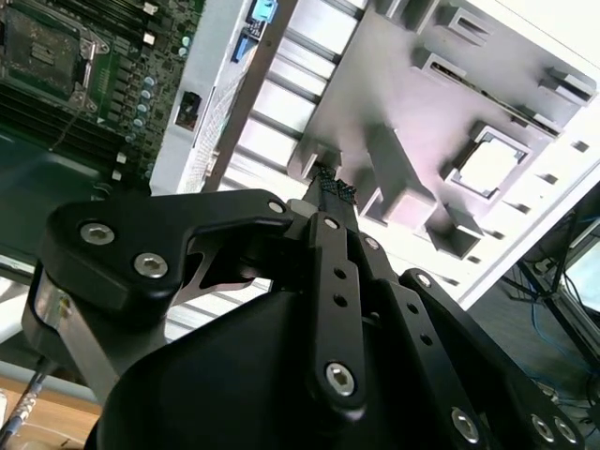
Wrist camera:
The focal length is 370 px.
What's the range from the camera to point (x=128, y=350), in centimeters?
It's roughly 6.8 centimeters from the lens.
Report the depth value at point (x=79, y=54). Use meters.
Roughly 0.316 meters from the viewpoint.
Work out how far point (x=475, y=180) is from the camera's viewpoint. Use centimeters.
Maybe 36.5 centimeters.
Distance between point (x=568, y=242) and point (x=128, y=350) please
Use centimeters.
My estimate is 139.2 centimeters.
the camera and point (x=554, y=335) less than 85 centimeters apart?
no
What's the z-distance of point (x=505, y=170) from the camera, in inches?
Depth: 14.1 inches.
